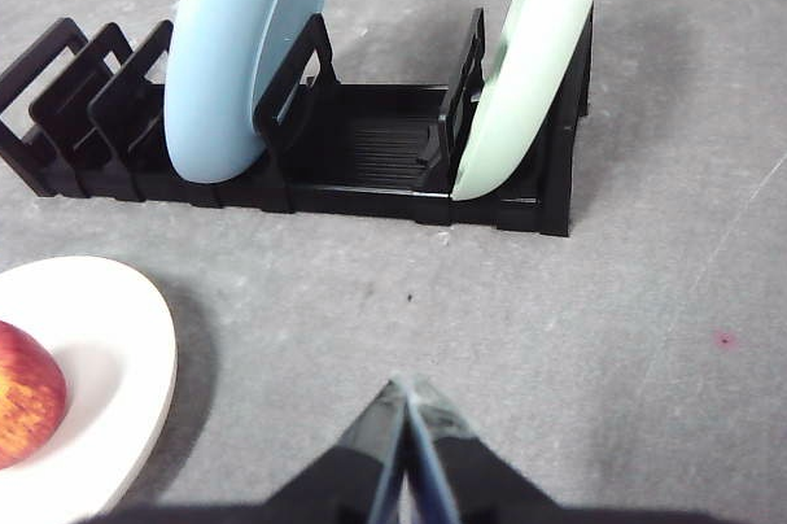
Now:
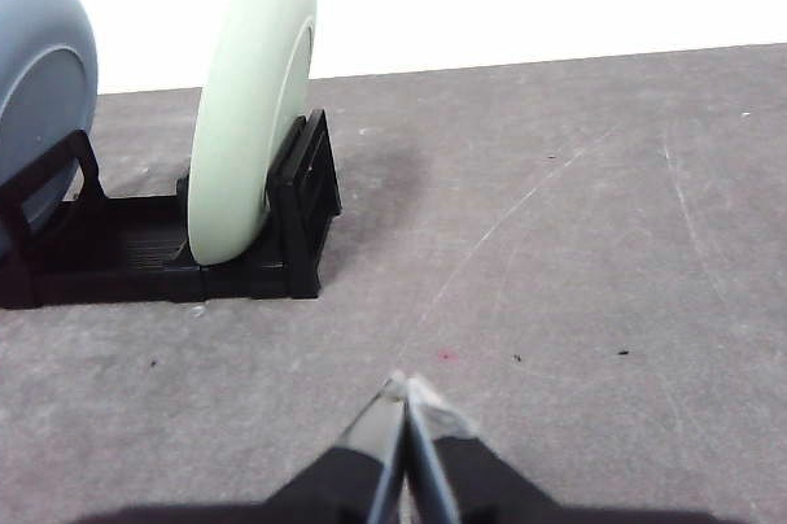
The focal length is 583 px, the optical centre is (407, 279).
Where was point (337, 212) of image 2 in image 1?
[585, 112]
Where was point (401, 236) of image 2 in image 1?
[665, 157]
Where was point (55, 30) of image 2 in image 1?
out of view
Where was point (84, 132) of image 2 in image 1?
[321, 16]
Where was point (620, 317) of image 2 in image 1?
out of view
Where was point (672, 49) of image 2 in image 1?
out of view
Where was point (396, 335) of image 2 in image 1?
[663, 301]
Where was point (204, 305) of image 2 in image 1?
[449, 231]
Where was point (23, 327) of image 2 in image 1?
[284, 235]
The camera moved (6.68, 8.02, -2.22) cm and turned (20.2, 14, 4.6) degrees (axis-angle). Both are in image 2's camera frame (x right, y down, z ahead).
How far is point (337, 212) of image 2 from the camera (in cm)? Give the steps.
Same point in image 1: (585, 112)
Lens distortion: small
Without the rotation = (585, 112) rotated by (-20.2, -14, -4.6) degrees = (428, 318)
Shift in y = 318 - 212 = 106 px
Pixels from centre = 318 - 279 = 39 px
Depth = (focal length * move down - pixels from centre * move ahead) / shift = (583 * 8.02 - 39 * (-2.22)) / 106 = (4675.66 - (-86.58)) / 106 = 4762.24 / 106 = 44.9 cm
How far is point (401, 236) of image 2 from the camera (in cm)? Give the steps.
Same point in image 1: (665, 157)
Lens distortion: small
Without the rotation = (665, 157) rotated by (-20.2, -14, -4.6) degrees = (503, 354)
Shift in y = 354 - 236 = 118 px
Pixels from centre = 354 - 279 = 75 px
Depth = (focal length * move down - pixels from centre * move ahead) / shift = (583 * 8.02 - 75 * (-2.22)) / 118 = (4675.66 - (-166.5)) / 118 = 4842.16 / 118 = 41.0 cm
